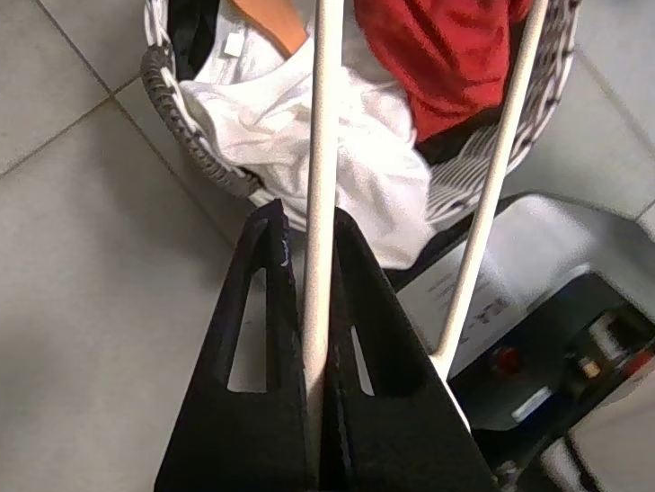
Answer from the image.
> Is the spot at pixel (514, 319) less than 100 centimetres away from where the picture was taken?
Yes
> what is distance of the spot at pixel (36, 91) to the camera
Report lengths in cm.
71.2 centimetres
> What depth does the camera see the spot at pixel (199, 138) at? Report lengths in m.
0.438 metres
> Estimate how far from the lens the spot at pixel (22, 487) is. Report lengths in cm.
68.0 centimetres
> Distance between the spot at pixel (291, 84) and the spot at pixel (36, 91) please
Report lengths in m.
0.441 metres
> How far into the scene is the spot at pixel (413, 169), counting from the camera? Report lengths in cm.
46.2 centimetres
